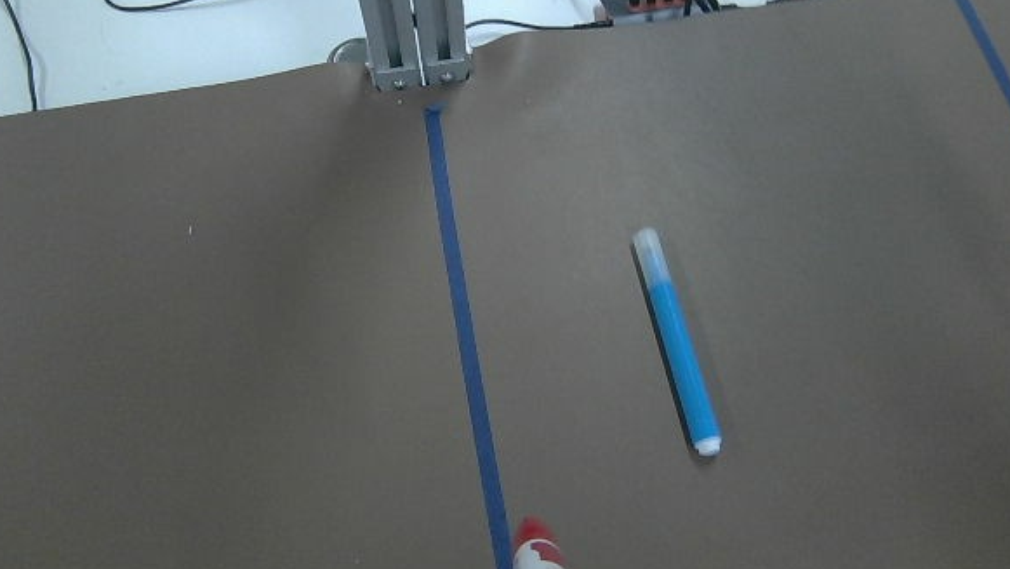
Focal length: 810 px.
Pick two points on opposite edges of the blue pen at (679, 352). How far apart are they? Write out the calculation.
Actual size ≈ 14.7 cm
Opposite edges: (640, 229), (712, 455)
Apparent size = √((712 − 640)² + (455 − 229)²) = 237 px
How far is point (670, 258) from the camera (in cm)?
51.8
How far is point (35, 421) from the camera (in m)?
0.440
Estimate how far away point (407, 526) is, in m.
0.421
